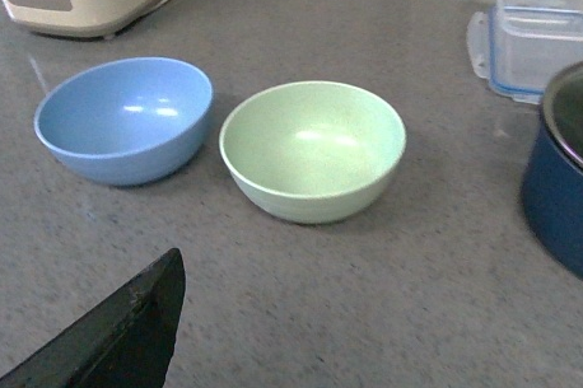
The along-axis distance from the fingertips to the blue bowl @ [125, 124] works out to 31.2 centimeters.
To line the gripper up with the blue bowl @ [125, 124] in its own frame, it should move 19.5 centimeters left and 12.9 centimeters down.
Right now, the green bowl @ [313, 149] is 31.6 centimeters from the gripper tips.
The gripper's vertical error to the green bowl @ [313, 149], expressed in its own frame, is 13.7 centimeters down.
